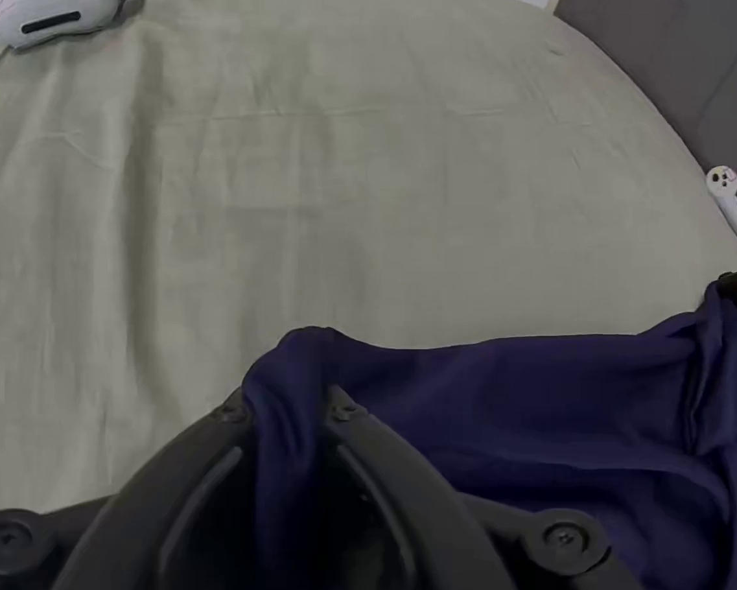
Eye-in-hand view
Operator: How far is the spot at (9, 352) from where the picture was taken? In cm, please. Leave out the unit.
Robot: 12.8
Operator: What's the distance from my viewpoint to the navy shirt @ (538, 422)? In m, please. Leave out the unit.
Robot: 0.172
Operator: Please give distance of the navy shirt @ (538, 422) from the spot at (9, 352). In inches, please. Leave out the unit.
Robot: 10.8
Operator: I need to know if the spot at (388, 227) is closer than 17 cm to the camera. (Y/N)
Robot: N
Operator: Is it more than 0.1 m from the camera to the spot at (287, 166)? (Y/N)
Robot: Y
